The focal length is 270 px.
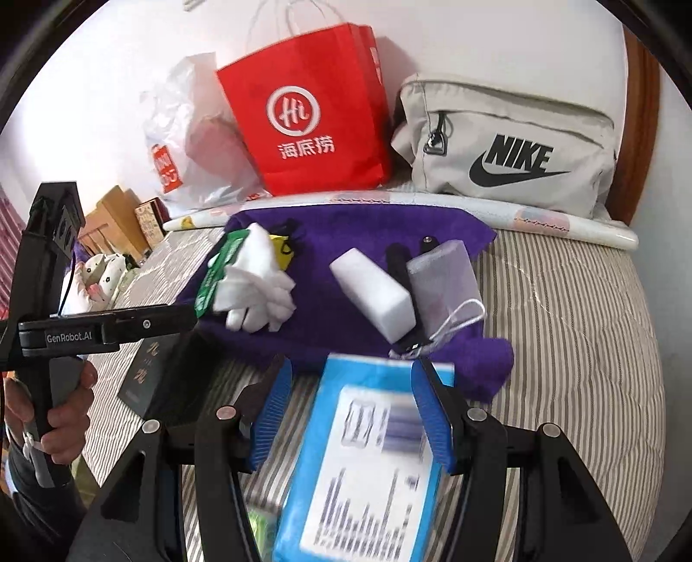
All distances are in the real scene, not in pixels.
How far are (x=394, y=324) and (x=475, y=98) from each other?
30.1 cm

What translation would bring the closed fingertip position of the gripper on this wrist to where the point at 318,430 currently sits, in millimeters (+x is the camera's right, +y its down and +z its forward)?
(-22, 49, 22)

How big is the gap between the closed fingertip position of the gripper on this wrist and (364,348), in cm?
11.2

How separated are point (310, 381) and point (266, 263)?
13.0 centimetres

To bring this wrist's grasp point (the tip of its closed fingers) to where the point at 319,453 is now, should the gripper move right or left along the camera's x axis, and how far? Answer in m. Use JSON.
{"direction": "left", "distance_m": 0.021}

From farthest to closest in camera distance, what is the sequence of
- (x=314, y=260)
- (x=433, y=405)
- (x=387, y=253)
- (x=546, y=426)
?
(x=314, y=260) > (x=387, y=253) > (x=433, y=405) > (x=546, y=426)

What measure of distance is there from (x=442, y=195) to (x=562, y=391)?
0.267 m

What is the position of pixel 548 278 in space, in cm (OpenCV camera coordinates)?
(22.8, -1.8, 24.8)

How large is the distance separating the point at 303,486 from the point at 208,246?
42.5 centimetres

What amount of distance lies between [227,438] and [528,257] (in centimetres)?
33.8

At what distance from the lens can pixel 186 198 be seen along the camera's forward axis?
0.421m

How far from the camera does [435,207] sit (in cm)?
30.0

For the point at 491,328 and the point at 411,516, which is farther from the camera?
the point at 491,328

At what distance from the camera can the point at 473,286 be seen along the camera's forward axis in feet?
0.689

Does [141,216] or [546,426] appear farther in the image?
[141,216]

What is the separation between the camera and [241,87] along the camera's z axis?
0.293 metres

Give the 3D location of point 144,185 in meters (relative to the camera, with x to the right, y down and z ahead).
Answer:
(-0.708, -0.371, 0.650)

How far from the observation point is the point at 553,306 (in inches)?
8.94

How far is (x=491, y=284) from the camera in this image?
262 mm

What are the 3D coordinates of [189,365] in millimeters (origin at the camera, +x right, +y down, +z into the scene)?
(-160, 71, 221)

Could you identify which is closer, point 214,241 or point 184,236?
point 214,241

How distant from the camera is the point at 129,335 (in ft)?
0.359

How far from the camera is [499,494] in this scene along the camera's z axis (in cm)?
4.4

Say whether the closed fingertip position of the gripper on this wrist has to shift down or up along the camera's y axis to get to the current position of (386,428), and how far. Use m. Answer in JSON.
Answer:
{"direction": "down", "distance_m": 0.043}

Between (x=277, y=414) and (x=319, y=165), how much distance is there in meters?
0.389

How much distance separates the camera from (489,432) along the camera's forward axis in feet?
0.218

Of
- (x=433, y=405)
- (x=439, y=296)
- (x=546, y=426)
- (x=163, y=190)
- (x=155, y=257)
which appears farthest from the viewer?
(x=155, y=257)
